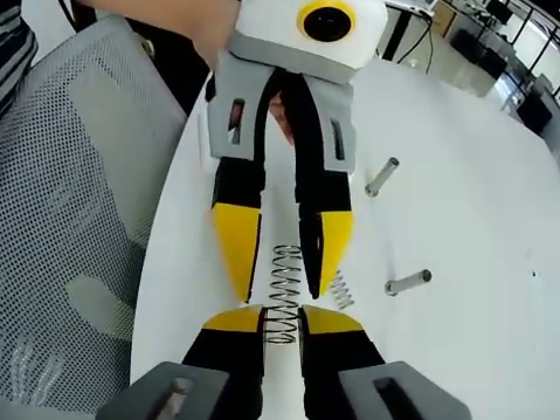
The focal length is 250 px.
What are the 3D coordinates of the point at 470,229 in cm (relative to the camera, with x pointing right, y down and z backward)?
(27.8, 3.0, -28.2)

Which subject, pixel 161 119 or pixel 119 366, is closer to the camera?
pixel 119 366

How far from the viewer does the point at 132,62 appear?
7.62 inches

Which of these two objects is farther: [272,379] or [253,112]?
[272,379]

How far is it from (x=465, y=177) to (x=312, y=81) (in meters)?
0.37

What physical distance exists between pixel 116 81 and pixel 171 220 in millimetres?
155

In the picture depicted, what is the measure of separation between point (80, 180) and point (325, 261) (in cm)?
20.8

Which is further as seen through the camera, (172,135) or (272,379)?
(172,135)

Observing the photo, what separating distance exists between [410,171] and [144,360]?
0.38 metres

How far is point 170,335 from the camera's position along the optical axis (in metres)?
0.17

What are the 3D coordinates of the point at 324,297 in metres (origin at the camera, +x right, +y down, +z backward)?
(0.040, 0.079, -0.211)

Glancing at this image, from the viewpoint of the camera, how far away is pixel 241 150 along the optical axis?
0.11 metres

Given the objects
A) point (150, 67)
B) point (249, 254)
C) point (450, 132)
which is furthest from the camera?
point (450, 132)

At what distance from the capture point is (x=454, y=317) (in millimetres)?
214

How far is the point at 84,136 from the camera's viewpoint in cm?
16.2

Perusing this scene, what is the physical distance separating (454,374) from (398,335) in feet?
0.35

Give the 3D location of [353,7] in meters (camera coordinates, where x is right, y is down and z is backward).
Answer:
(0.033, -0.088, -0.077)

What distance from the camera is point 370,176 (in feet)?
0.96

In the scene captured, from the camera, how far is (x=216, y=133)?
10.8cm

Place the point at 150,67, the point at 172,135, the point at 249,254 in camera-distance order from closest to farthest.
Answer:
the point at 249,254 < the point at 150,67 < the point at 172,135

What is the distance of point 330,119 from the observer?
0.13 meters

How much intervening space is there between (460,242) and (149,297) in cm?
36.7

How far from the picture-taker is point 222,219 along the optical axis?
109 millimetres
